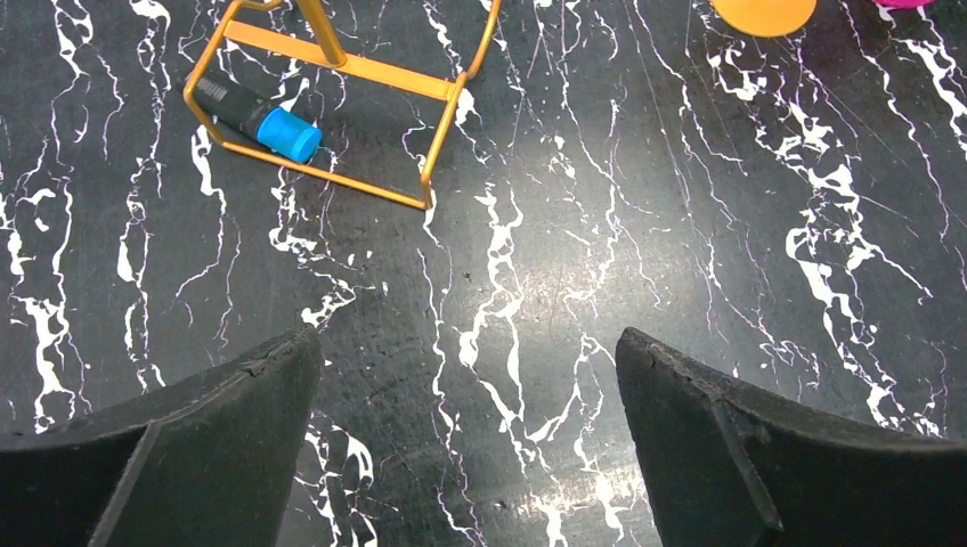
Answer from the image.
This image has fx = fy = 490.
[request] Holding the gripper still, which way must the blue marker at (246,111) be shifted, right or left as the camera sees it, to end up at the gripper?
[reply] right
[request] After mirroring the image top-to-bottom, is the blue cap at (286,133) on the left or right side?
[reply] left
